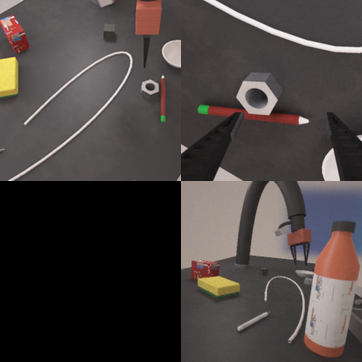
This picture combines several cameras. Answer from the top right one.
1. In this image, is the pen less than 40 mm from the tips of the fingers? (yes/no)
no
2. Is the nut sitting left or right of the fingertips?
left
3. the depth at the nut?
~227 mm
